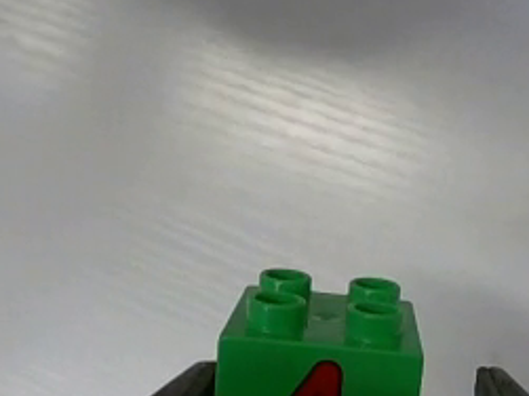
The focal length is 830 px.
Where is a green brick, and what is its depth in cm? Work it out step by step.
Pixel: (346, 350)
Endpoints: (217, 358), (421, 376)
Size in the image = √((421 − 217)² + (376 − 358)²) = 205 px
Physical size ≈ 3.1 cm
Depth = focal length × physical size / size in the image = 830 × 3.1 / 205 = 12.6 cm
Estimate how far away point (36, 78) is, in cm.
28.2
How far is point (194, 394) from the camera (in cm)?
12.6
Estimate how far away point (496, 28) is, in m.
0.27
